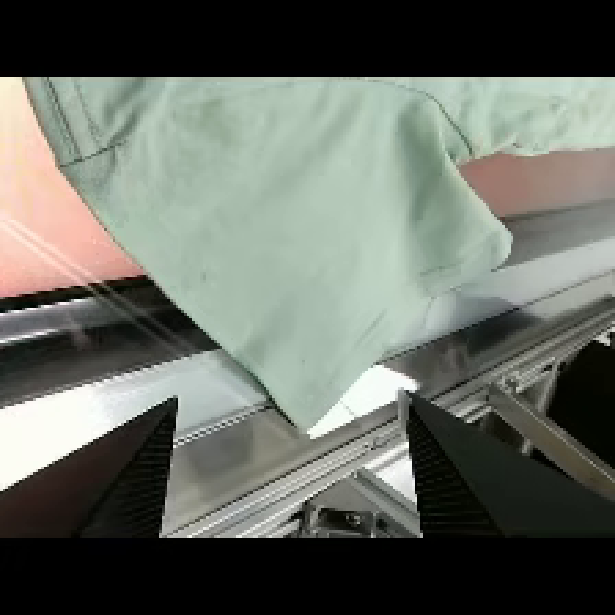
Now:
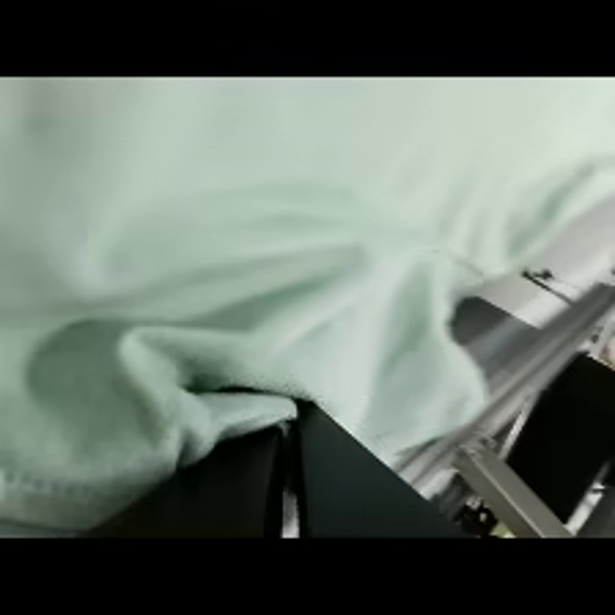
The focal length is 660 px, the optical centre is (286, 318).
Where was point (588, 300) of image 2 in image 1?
[601, 302]
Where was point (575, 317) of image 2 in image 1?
[589, 311]
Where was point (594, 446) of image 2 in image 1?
out of view
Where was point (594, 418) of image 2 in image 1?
out of view
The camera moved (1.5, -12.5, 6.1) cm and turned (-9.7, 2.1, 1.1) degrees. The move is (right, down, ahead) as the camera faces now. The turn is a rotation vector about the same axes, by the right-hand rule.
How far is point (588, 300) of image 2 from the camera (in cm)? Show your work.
In image 1: (601, 302)
Lens distortion: small
With the camera's turn undone = (601, 302) rotated by (9.7, -2.1, -1.1) degrees = (576, 184)
Shift in y = 184 - 300 = -116 px
Pixels from centre = 184 - 318 = -134 px
Depth = (focal length * move down - pixels from centre * move ahead) / shift = (660 * (-12.5) - (-134) * 6.1) / (-116) = (-8250 - (-817.4)) / (-116) = -7432.6 / (-116) = 64.1 cm
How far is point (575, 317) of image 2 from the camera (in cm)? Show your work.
In image 1: (589, 311)
Lens distortion: small
With the camera's turn undone = (589, 311) rotated by (9.7, -2.1, -1.1) degrees = (564, 193)
Shift in y = 193 - 317 = -124 px
Pixels from centre = 193 - 318 = -125 px
Depth = (focal length * move down - pixels from centre * move ahead) / shift = (660 * (-12.5) - (-125) * 6.1) / (-124) = (-8250 - (-762.5)) / (-124) = -7487.5 / (-124) = 60.4 cm
